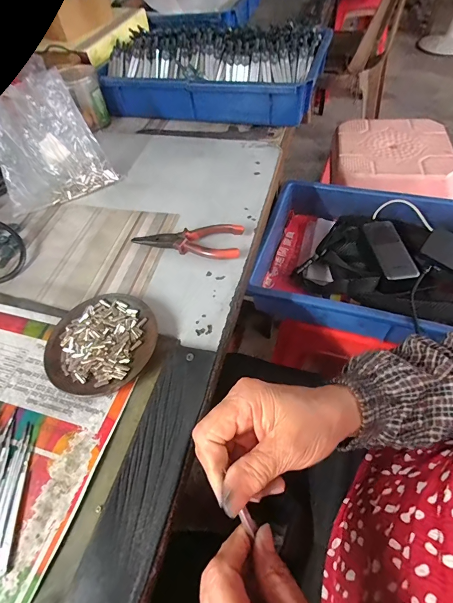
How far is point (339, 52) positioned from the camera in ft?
4.33

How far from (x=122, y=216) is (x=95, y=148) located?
12.3 cm

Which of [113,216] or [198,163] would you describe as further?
[198,163]

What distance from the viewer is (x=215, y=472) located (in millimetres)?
204

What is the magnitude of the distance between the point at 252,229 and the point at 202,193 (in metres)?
0.12

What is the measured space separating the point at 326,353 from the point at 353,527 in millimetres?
298

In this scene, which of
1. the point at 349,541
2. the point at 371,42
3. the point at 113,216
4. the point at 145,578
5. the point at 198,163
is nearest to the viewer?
the point at 145,578

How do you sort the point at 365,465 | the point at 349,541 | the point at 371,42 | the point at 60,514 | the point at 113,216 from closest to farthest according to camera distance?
the point at 60,514
the point at 349,541
the point at 365,465
the point at 113,216
the point at 371,42

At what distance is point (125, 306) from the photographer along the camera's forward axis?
0.37m

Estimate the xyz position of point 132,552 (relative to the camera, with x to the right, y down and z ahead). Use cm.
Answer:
(-6.8, 18.2, 23.9)

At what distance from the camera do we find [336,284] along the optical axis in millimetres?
557

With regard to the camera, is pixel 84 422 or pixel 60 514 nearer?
pixel 60 514

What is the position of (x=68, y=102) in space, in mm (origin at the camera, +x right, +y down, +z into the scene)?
(-229, -288, 476)

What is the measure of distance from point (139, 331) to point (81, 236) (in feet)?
0.67

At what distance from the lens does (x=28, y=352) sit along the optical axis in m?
0.36

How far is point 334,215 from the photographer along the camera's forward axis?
0.68 meters

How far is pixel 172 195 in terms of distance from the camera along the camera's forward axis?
0.51m

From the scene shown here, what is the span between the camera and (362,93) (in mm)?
1529

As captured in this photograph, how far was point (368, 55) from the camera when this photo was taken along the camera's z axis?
54.82 inches

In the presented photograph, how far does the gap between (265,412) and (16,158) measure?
0.53 meters

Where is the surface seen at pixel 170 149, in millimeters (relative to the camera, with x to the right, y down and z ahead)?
(-100, -270, 585)

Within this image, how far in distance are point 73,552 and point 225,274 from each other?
11.63 inches

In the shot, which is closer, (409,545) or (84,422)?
(409,545)
